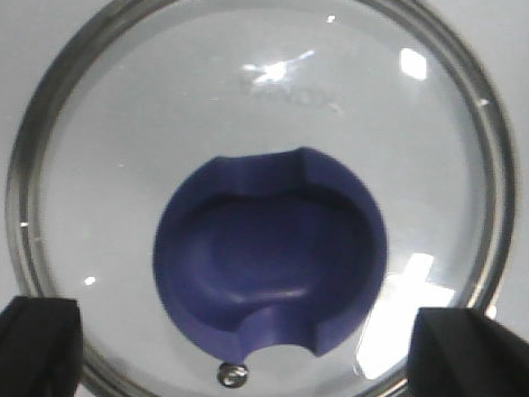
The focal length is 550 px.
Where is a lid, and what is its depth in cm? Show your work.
Position in the image: (205, 70)
Edges: (8, 209), (511, 209)
Size in pixels = 511 - 8 = 503 px
Physical size: about 17.3 cm
Distance = focal length * physical size / size in pixels = 550 * 17.3 / 503 = 18.9 cm
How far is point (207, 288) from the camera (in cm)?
14.8
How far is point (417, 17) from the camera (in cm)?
18.3
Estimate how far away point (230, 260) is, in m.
0.149
